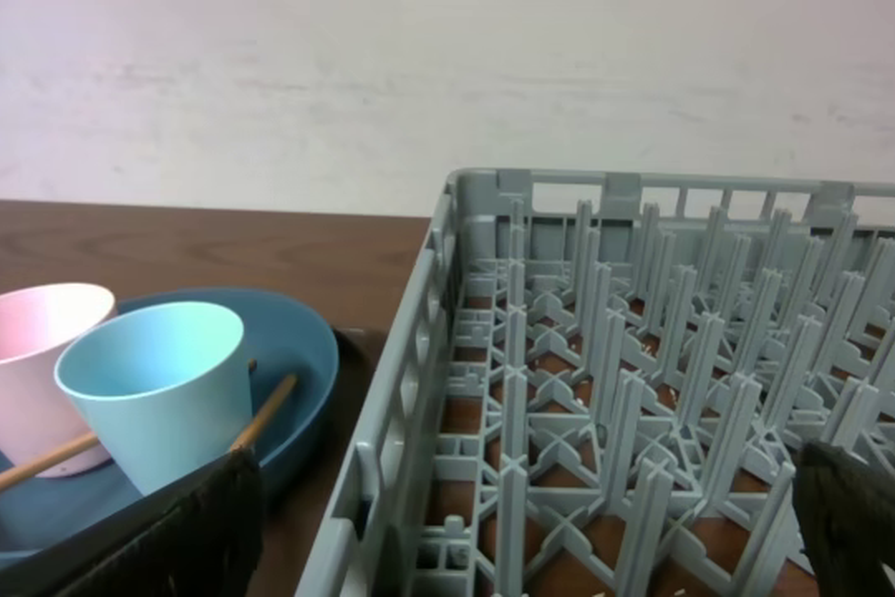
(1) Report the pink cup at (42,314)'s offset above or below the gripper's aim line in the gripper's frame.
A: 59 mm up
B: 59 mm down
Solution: B
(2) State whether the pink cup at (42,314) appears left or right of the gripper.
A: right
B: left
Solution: B
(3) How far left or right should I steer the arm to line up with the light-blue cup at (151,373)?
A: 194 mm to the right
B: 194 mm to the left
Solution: B
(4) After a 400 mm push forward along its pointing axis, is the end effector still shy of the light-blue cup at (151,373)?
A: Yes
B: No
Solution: B
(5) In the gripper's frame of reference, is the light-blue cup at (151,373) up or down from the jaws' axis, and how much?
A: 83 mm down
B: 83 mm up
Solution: A
